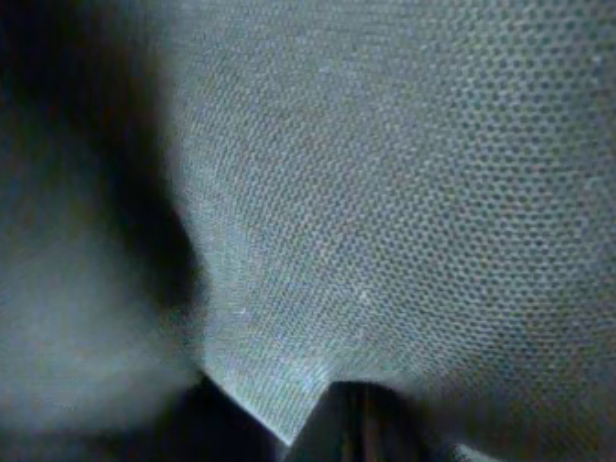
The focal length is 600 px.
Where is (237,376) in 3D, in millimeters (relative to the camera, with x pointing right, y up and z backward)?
(-13, -27, -112)

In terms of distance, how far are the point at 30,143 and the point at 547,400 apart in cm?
9.6

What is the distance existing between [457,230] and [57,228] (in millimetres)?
76

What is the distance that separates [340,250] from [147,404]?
70 mm

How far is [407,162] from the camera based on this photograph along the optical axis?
70 millimetres

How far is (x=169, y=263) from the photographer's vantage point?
4.69 inches

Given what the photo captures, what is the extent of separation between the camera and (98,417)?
125mm

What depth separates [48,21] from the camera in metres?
0.11

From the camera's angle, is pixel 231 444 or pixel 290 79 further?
pixel 231 444

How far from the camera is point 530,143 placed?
0.06m

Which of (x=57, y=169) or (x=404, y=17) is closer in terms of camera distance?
(x=404, y=17)

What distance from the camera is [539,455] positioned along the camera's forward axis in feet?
0.25

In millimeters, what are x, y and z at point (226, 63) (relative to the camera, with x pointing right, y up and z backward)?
(-12, 24, -86)

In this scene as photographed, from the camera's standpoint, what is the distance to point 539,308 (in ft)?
0.22

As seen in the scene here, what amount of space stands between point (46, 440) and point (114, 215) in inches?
1.86

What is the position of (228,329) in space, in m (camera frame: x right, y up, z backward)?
(-0.014, -0.017, -0.109)

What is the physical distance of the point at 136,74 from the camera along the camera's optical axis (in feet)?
0.33

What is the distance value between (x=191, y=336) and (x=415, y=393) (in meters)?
0.06

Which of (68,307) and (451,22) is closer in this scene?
(451,22)

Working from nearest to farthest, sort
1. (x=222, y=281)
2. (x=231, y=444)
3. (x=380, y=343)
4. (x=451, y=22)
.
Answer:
(x=451, y=22) < (x=380, y=343) < (x=222, y=281) < (x=231, y=444)

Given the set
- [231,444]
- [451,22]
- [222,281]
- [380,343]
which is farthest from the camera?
[231,444]

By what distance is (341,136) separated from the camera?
75mm
